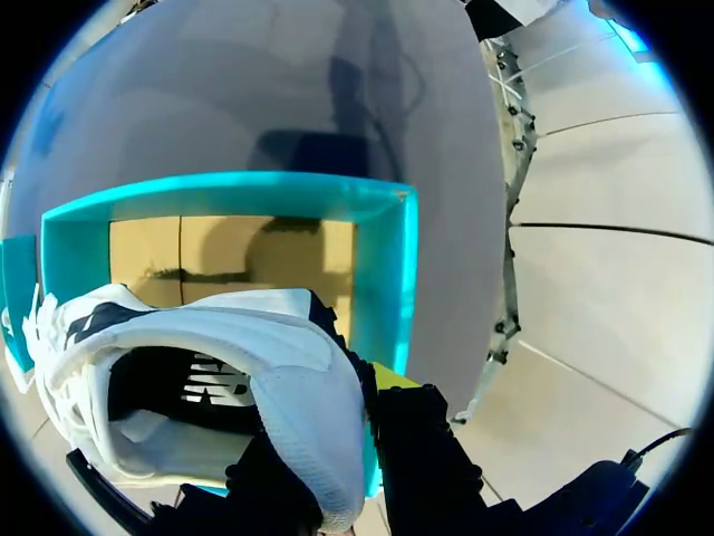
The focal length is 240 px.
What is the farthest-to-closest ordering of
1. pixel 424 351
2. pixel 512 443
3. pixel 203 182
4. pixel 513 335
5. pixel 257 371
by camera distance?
pixel 513 335 > pixel 512 443 > pixel 424 351 > pixel 203 182 > pixel 257 371

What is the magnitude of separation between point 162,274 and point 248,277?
0.122 m

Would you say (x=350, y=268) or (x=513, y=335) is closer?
(x=350, y=268)

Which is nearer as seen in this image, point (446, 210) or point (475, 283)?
point (446, 210)

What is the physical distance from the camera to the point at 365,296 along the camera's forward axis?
220mm

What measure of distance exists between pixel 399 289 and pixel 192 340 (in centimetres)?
11.4

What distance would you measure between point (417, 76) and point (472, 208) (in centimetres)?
21.9

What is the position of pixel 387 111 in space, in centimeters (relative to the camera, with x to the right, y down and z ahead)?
(4.3, -21.2, 25.3)

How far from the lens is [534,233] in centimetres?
92.0

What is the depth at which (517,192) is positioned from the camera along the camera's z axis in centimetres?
119.9

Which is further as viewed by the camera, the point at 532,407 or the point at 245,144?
the point at 532,407

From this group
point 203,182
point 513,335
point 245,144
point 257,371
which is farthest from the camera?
point 513,335

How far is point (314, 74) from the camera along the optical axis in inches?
8.90

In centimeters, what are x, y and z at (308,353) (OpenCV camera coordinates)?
(-1.7, 3.0, 8.4)

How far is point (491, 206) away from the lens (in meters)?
0.303

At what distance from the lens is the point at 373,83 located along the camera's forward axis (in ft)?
0.797

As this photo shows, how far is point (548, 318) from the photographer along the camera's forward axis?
3.071 ft

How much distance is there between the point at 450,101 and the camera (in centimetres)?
26.7

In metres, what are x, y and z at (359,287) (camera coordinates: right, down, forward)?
(0.005, 0.015, 0.244)

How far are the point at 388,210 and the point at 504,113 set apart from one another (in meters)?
1.778

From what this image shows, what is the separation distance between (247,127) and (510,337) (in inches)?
64.73

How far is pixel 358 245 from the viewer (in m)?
0.253

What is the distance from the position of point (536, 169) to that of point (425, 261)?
140.4 cm
